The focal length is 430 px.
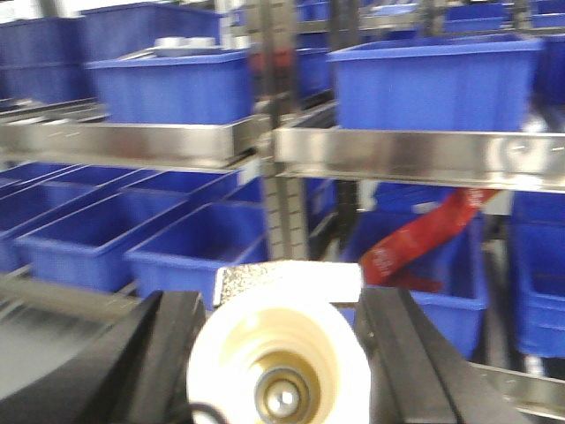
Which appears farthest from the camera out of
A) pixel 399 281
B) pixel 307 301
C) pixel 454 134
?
pixel 399 281

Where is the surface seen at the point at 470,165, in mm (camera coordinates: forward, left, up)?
(778, -353, 49)

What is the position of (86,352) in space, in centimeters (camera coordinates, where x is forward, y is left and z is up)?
(8.6, 3.7, -3.1)

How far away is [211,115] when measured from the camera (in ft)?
3.201

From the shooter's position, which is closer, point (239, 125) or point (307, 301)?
point (307, 301)

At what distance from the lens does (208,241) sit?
163.6 centimetres

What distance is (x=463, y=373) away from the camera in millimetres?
83

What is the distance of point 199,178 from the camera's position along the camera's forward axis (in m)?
2.022

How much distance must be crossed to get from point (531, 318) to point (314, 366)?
1117 mm

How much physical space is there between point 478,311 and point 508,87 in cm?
49.8

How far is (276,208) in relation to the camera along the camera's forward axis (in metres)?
1.116

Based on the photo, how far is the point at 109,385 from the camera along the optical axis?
0.257ft

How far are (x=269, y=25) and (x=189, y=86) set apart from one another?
0.716 ft

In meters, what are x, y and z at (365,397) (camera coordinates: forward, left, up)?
(0.094, -0.020, -0.044)

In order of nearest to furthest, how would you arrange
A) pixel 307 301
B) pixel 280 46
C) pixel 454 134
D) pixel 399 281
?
pixel 307 301
pixel 454 134
pixel 280 46
pixel 399 281

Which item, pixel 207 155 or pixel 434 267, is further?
pixel 434 267

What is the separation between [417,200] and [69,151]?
3.501ft

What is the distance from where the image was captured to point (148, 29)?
1.107 metres

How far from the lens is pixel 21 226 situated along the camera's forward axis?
1562 mm

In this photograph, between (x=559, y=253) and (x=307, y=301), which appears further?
(x=559, y=253)

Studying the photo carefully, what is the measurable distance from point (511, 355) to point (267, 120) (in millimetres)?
836

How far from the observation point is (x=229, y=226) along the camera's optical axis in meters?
1.635

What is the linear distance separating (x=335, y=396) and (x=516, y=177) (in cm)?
78.2
